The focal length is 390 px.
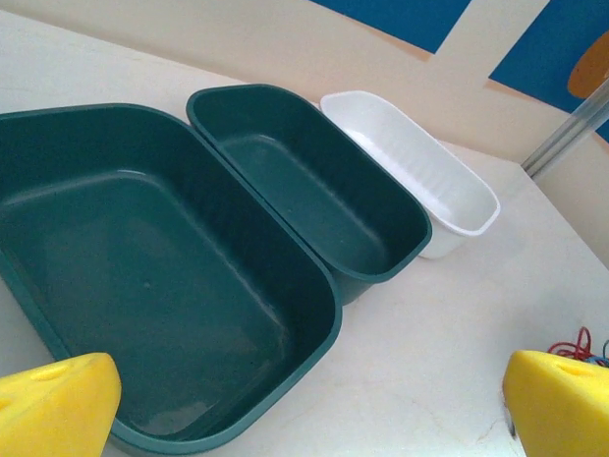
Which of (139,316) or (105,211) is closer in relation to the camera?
(139,316)

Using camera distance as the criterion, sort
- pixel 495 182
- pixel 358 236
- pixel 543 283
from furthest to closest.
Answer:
pixel 495 182 > pixel 543 283 > pixel 358 236

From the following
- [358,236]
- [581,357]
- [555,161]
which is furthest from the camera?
[555,161]

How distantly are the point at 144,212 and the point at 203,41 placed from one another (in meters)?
0.30

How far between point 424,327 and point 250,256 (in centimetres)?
18.7

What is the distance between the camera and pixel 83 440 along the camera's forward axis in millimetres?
82

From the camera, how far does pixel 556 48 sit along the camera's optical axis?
641 millimetres

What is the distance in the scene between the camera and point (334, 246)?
15.45 inches

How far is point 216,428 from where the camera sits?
0.22 meters

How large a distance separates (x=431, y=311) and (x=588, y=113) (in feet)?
2.10

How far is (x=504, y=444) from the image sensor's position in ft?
1.06

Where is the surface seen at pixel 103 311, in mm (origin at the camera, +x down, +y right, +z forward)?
(54, -132, 252)

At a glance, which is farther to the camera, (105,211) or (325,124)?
(325,124)

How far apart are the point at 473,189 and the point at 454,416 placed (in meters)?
0.30

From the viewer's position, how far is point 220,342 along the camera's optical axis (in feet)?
0.89

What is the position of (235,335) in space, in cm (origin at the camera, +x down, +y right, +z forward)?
(7.8, -5.0, 28.0)

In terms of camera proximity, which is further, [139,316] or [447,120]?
[447,120]

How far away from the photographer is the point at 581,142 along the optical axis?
0.78 meters

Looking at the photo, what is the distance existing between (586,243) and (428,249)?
0.53 meters

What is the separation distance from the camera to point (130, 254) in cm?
28.8

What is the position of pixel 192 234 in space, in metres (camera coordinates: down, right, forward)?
(0.005, -0.094, 0.324)

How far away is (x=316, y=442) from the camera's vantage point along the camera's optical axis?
25.8 centimetres

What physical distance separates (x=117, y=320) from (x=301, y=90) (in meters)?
0.45
